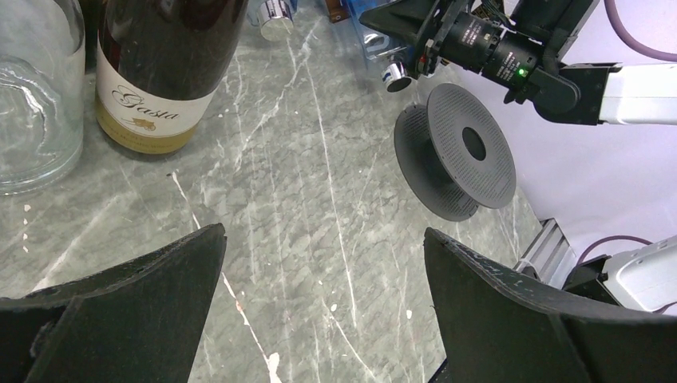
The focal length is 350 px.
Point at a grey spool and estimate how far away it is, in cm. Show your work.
Pixel: (441, 195)
Edges: (399, 114), (457, 221)
Size in the image = sqrt((457 - 399)^2 + (221 - 114)^2) = 122 px
Real size: about 18.4 cm
Depth = focal length * real size / size in the image = 350 * 18.4 / 122 = 52.8 cm
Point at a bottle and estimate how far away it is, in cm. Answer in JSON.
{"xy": [168, 39], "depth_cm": 18.1}
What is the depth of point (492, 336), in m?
0.083
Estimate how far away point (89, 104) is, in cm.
28.4
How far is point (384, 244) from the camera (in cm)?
42.1
